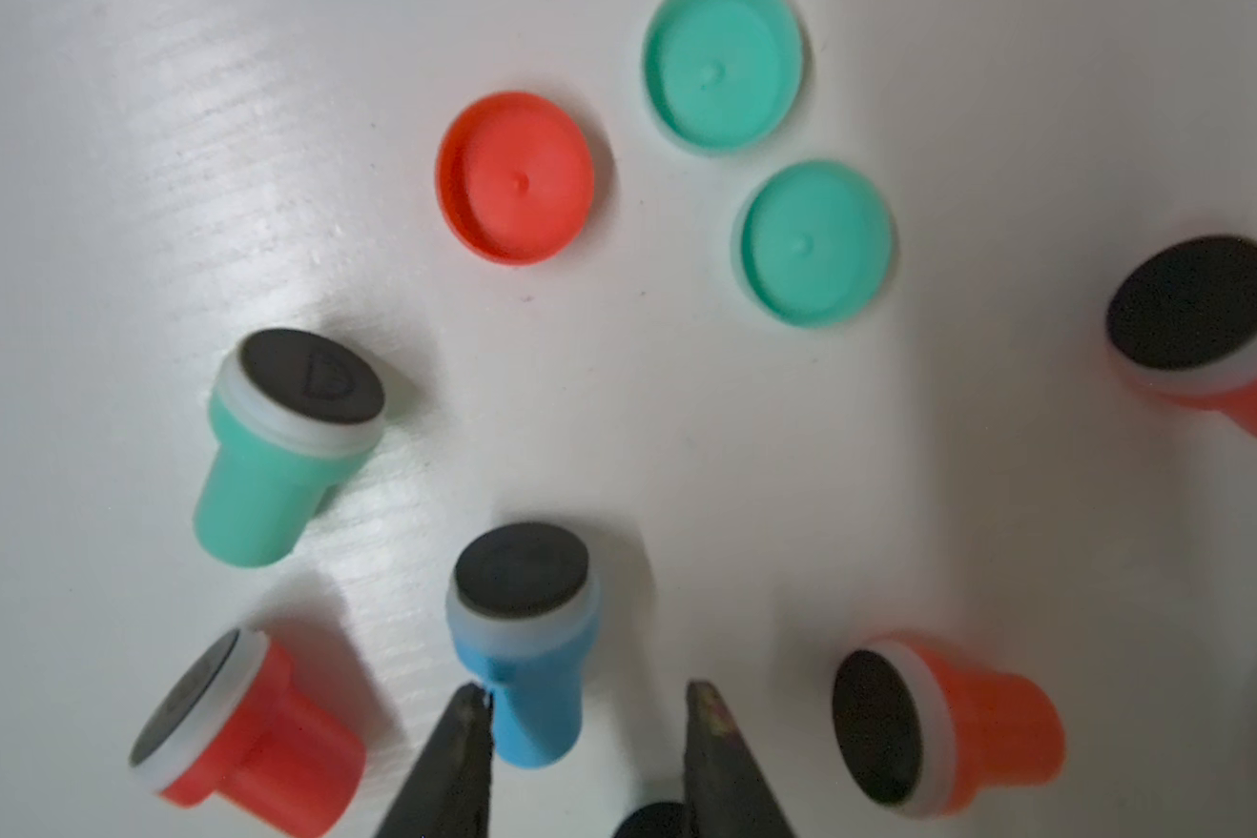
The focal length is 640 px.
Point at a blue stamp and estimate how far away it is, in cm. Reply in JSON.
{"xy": [519, 644], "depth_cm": 10.3}
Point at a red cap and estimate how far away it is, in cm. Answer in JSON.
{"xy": [514, 177], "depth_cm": 11.2}
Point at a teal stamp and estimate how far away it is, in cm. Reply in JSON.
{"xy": [290, 449], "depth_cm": 9.6}
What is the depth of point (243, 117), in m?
0.111
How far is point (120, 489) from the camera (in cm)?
12.1
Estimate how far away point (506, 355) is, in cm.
11.8
